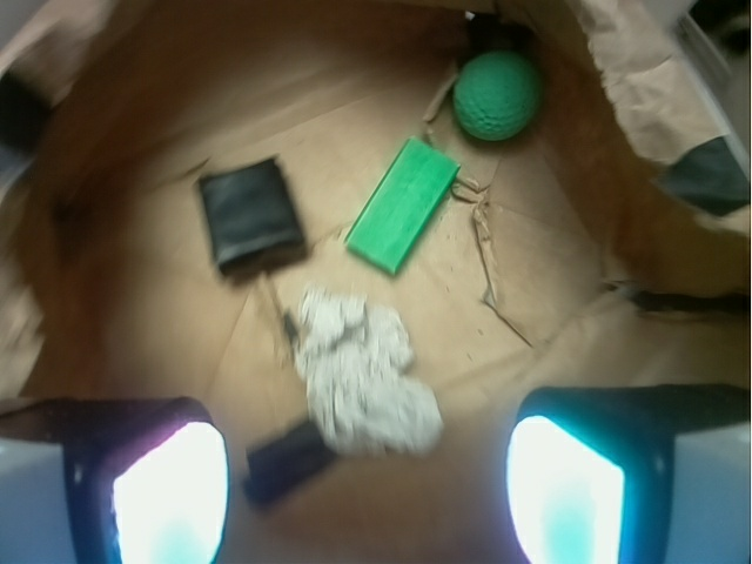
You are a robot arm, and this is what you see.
Give your best guess for how wide the black cube at <249, 215> is. Answer in a sentence. Answer: The breadth of the black cube at <249, 215> is about 4.0 cm.
Edge to edge, how wide is the green block at <401, 205>? Answer in a sentence. Answer: The width of the green block at <401, 205> is 3.0 cm.
So how long's the green block at <401, 205>? Answer in a sentence. Answer: The real-world length of the green block at <401, 205> comes to approximately 6.5 cm.
Please determine how far apart the ball at <497, 96> and the green block at <401, 205> are. Answer in a sentence. Answer: A string stretched from the ball at <497, 96> to the green block at <401, 205> would measure 6.6 cm.
